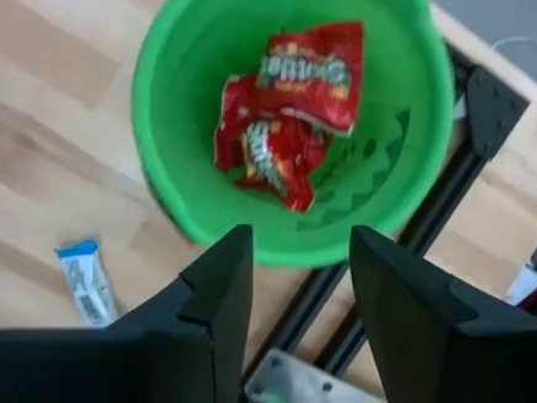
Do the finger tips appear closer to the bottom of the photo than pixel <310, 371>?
no
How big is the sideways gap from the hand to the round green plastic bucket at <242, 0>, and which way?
left 1.1 inches
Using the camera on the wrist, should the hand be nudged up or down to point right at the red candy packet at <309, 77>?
up
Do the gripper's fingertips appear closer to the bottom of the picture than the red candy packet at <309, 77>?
yes
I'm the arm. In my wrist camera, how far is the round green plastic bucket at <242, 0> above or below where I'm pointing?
up 2.8 inches
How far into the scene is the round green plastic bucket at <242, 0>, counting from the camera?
~8.9 inches
